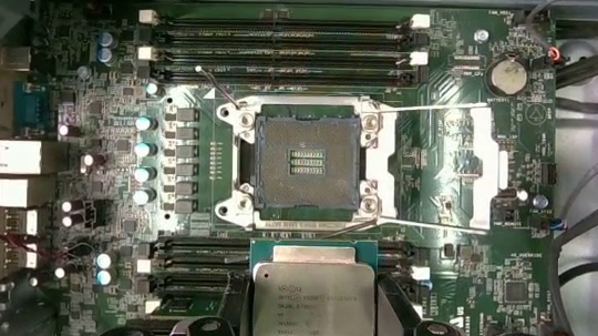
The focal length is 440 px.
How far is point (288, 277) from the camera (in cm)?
15.1
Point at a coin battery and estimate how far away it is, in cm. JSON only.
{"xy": [508, 74], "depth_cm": 24.7}
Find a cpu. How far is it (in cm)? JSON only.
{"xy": [313, 313], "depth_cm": 15.0}
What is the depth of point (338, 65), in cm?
25.0
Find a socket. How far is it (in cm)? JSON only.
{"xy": [306, 159], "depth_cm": 24.9}
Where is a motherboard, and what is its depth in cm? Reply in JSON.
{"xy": [459, 256], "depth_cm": 25.1}
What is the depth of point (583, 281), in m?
0.26
